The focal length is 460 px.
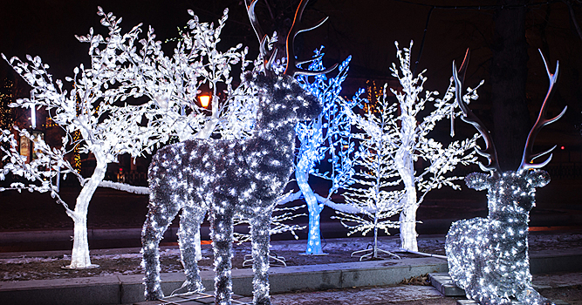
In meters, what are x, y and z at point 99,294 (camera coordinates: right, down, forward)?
(-2.35, 1.74, 5.66)

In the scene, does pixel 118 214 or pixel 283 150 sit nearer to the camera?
pixel 283 150

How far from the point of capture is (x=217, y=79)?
8234mm

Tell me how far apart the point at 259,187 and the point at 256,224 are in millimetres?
441

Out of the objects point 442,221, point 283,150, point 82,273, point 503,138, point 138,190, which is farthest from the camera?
point 442,221

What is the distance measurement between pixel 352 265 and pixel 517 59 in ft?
21.0

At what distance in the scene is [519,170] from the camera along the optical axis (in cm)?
531

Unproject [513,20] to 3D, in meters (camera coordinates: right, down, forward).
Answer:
(4.94, -2.94, 10.23)

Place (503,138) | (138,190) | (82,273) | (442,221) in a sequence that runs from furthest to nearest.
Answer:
(442,221), (503,138), (138,190), (82,273)

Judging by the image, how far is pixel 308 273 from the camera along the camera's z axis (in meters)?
6.50

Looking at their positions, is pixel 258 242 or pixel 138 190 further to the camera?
pixel 138 190

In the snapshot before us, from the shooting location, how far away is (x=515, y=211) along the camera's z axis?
5.13m

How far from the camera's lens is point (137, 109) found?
28.5 feet

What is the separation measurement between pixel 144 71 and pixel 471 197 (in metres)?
19.7

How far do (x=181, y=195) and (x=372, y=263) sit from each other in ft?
10.8

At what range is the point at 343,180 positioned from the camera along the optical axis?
8445 millimetres

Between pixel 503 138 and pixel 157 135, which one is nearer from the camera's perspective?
pixel 157 135

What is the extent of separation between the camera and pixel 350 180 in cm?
858

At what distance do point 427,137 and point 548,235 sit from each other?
23.9m

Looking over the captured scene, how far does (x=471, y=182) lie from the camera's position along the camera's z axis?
5.61 metres

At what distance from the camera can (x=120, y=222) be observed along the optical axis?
1383cm

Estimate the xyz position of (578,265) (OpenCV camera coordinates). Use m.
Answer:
(4.93, 1.94, 7.92)

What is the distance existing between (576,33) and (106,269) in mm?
13397
